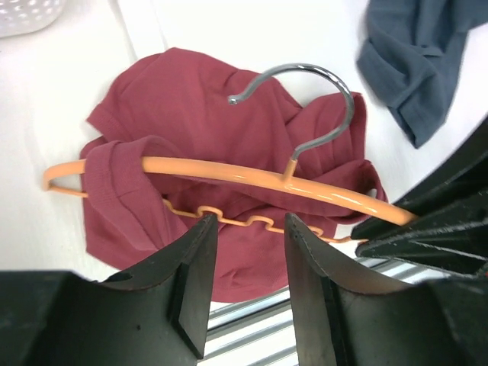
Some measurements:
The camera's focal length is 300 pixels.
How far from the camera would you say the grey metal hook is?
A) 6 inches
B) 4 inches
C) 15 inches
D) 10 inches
C)
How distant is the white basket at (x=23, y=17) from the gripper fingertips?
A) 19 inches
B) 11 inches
B)
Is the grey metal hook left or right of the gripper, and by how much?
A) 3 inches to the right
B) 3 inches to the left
A)
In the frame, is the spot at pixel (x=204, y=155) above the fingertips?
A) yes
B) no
A)
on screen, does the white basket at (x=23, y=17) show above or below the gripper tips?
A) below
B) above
B)
